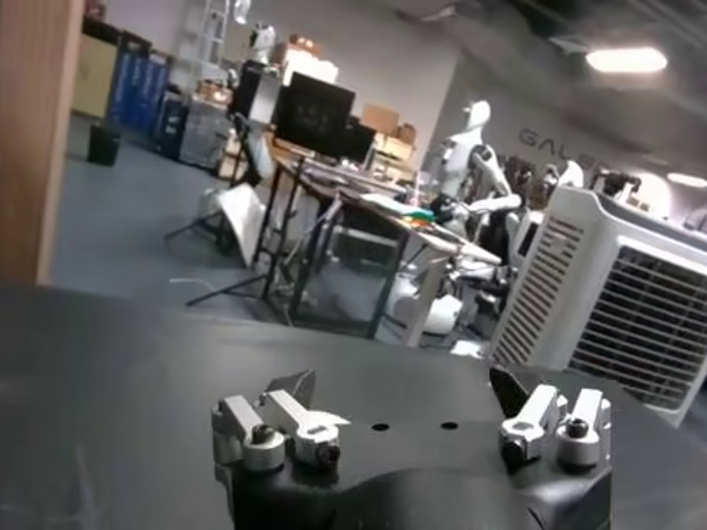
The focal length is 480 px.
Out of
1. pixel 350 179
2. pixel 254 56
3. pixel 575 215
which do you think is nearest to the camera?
pixel 575 215

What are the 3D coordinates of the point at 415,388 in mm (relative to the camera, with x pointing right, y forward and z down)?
(81, 606, 159)

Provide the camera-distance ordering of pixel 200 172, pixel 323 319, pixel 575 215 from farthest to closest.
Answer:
1. pixel 200 172
2. pixel 323 319
3. pixel 575 215

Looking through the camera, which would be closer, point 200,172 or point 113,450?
point 113,450

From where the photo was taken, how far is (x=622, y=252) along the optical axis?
128.2 centimetres

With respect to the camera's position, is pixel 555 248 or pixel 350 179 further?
pixel 350 179

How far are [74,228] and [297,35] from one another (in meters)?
5.06

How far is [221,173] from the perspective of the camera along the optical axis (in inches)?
234.20

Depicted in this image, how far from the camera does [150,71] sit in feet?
22.26

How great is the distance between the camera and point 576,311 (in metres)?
1.32

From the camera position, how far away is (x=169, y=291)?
8.192 feet

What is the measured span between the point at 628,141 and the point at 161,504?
25.505ft

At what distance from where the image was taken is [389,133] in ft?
23.09

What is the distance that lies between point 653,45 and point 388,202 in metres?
5.83

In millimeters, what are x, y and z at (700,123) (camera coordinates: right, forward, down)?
(4888, 6283, -1996)

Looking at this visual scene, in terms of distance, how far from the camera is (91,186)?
3.86 m

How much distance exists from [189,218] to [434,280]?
2.65 m

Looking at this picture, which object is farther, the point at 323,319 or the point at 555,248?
the point at 323,319

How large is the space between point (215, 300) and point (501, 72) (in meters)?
5.95

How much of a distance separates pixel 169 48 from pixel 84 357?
24.525 ft

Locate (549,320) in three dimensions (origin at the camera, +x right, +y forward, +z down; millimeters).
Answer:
(600, 1407, 170)

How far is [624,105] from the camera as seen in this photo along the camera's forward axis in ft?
21.25

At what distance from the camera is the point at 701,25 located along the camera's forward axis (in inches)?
197.05
